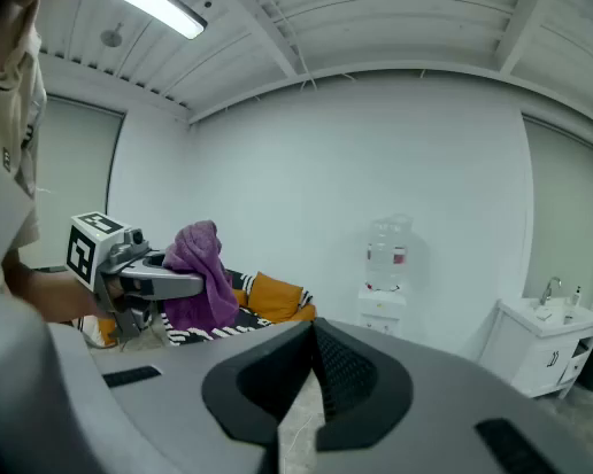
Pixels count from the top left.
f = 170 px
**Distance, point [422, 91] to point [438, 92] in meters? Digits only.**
0.16

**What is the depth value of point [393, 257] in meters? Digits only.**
0.97

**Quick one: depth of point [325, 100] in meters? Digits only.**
1.50

